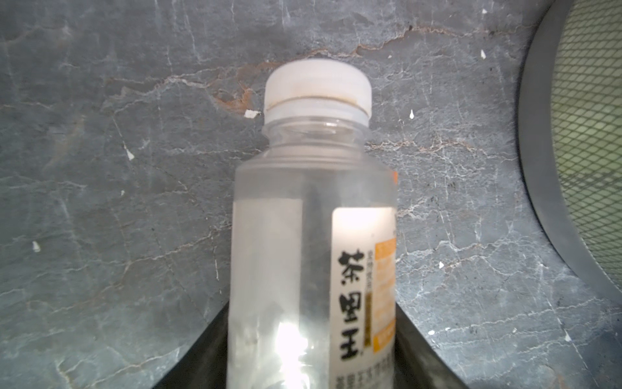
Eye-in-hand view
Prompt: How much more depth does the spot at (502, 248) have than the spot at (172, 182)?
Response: 2.2 centimetres.

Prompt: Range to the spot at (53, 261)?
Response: It's 9.7 centimetres away.

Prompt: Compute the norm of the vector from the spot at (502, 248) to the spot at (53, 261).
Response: ~22.7 centimetres

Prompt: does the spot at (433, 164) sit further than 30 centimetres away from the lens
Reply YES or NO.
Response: NO

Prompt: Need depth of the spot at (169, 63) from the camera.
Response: It's roughly 10.5 centimetres from the lens.

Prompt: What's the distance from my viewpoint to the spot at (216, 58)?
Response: Its depth is about 10.8 centimetres.

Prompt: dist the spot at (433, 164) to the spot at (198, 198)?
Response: Looks like 12.5 centimetres.

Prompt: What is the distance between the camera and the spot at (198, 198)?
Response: Maybe 10.5 centimetres.

